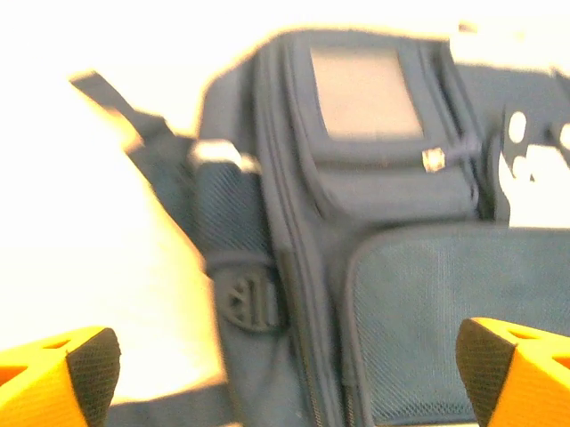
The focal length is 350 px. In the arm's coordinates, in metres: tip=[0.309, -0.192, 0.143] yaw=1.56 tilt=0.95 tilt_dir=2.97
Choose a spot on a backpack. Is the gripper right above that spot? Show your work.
Backpack: pixel (339, 199)
Spot straight below the gripper: (246, 366)
Gap right in the image ~ 0.045 m
Gap up in the image ~ 0.086 m
Image right, in the arm's axes = (cos(yaw), sin(yaw)) = (cos(1.56), sin(1.56)) = (0.011, 1.000)
Image up, in the arm's axes = (-sin(yaw), cos(yaw)) = (-1.000, 0.011)
Move = gap right * image right + gap up * image up = 0.045 * (0.011, 1.000) + 0.086 * (-1.000, 0.011) = (-0.086, 0.046) m
Goal = tip + move = (0.309, -0.192) + (-0.086, 0.046) = (0.223, -0.146) m
Length of the move = sqrt((-0.086)**2 + 0.046**2) = 0.098 m
Lined up (within 0.02 m)? 0.098 >= 0.02, so no
